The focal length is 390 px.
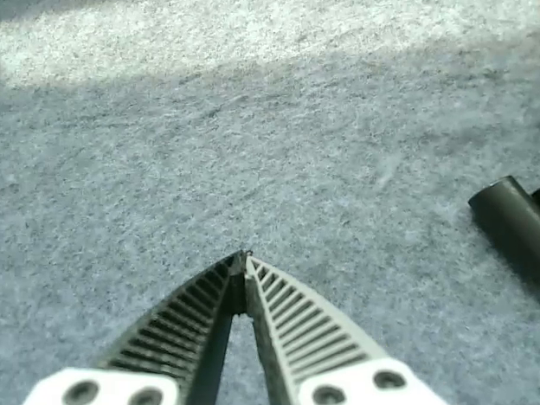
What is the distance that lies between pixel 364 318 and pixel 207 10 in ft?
0.60

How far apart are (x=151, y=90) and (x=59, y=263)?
0.326 feet

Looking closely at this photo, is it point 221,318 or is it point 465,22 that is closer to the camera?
point 221,318

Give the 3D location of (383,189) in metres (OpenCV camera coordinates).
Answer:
(0.048, -0.006, 0.166)

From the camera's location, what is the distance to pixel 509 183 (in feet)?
0.47

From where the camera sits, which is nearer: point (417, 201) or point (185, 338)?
point (185, 338)

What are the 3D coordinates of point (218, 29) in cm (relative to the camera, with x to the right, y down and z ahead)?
(-2.8, -9.5, 21.5)

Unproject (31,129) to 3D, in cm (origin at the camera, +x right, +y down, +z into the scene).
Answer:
(-13.3, -4.1, 21.8)

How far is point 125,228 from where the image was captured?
0.18 metres

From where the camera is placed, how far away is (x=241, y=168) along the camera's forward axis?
183mm

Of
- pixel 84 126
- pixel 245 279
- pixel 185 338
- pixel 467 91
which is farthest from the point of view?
pixel 84 126

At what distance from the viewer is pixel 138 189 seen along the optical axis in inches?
7.51

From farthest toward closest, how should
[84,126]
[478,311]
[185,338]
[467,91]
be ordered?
[84,126]
[467,91]
[478,311]
[185,338]

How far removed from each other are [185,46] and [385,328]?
17.5cm

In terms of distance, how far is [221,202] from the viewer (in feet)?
0.59

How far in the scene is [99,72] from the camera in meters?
0.22

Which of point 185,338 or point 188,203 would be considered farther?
point 188,203

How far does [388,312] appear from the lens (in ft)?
0.49

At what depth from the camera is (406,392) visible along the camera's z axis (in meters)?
0.07

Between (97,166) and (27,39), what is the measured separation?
0.378 feet

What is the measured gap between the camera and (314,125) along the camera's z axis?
18.3 cm

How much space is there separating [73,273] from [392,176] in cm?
15.1

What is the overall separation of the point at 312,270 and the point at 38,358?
12.7 cm
